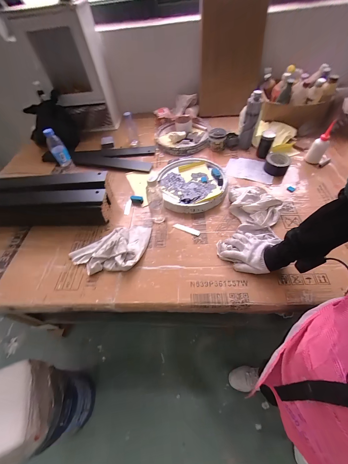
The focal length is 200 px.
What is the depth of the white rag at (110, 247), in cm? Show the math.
Opposite edges: (77, 265), (149, 227)
Physical size ≈ 26.9 cm
Apparent size = √((149 - 77)² + (265 - 227)²) = 81 px
Depth = focal length × physical size / apparent size = 200 × 26.9 / 81 = 66.4 cm
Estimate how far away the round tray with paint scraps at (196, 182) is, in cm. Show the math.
Opposite edges: (157, 182), (227, 182)
Physical size ≈ 29.1 cm
Apparent size = 227 - 157 = 70 px
Depth = focal length × physical size / apparent size = 200 × 29.1 / 70 = 83.1 cm
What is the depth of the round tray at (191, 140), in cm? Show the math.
Opposite edges: (155, 137), (208, 141)
Physical size ≈ 28.0 cm
Apparent size = √((208 - 155)² + (141 - 137)²) = 53 px
Depth = focal length × physical size / apparent size = 200 × 28.0 / 53 = 105.7 cm
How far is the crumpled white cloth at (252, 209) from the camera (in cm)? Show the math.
Opposite edges: (229, 207), (281, 207)
Physical size ≈ 18.7 cm
Apparent size = 281 - 229 = 52 px
Depth = focal length × physical size / apparent size = 200 × 18.7 / 52 = 71.9 cm
